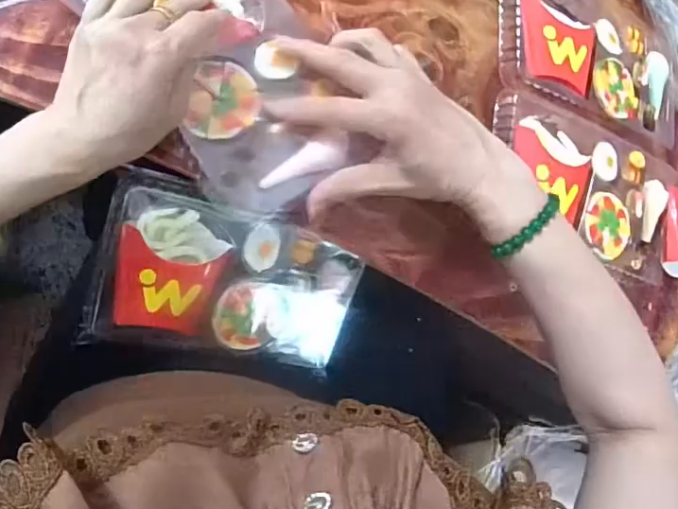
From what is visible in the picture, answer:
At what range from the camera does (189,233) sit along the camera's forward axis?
399 mm

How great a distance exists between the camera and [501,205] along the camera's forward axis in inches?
14.25

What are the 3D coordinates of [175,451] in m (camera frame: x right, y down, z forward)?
(-0.064, 0.078, 0.213)

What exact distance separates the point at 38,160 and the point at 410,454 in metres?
0.236

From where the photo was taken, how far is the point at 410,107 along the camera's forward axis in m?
0.341

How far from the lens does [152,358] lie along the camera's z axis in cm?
40.8

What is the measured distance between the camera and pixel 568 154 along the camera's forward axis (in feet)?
1.436

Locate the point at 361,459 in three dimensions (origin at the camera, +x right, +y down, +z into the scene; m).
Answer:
(0.011, 0.082, 0.225)

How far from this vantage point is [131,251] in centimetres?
37.8

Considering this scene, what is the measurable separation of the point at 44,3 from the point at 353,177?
9.64 inches

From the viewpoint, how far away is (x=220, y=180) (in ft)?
1.215

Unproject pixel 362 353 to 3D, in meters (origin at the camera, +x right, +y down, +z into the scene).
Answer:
(0.022, 0.090, 0.526)

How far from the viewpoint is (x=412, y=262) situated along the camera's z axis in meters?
0.421

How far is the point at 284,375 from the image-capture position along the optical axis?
1.541 feet
